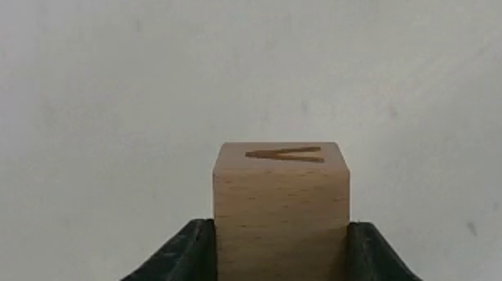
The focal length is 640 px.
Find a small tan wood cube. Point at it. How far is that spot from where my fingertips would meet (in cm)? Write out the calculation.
Where the fingertips would meet: at (276, 267), depth ~ 14.8 cm
Small tan wood cube: at (280, 193), depth ~ 14.1 cm
Ahead = object depth - fingertip depth = 14.1 - 14.8 = -0.7 cm
Right of the fingertips ~ 0.1 cm
Down from the fingertips ~ -1.7 cm
Total distance = sqrt(ahead**2 + right**2 + down**2) = sqrt((-0.7)**2 + 0.1**2 + (-1.7)**2) = 1.8 cm
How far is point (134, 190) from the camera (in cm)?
31.7
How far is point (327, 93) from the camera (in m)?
0.318
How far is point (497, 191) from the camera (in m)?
0.309
